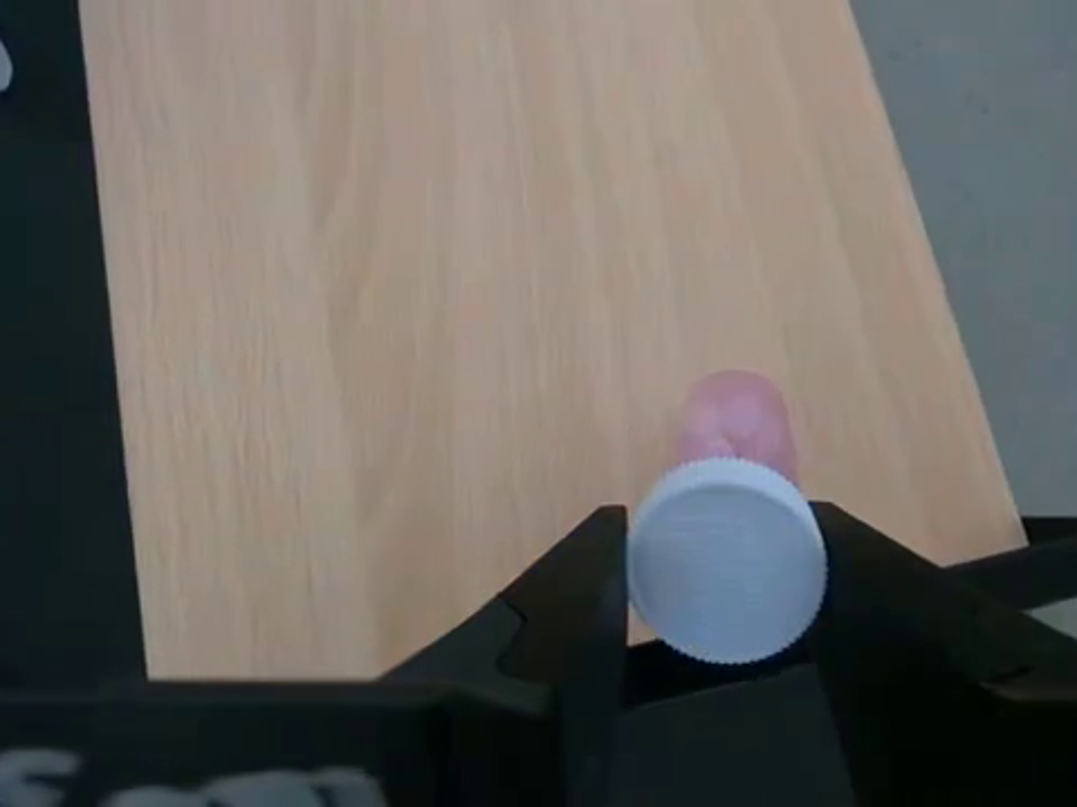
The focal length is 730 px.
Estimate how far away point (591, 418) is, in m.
0.17
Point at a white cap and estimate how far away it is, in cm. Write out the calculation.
Pixel: (723, 536)
Edge pixels: (726, 458), (726, 662)
Apparent size = 662 - 458 = 204 px
Actual size ≈ 2.8 cm
Distance from the camera = focal length × actual size / apparent size = 730 × 2.8 / 204 = 10.0 cm
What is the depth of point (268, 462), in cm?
16.3
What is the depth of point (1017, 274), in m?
1.08
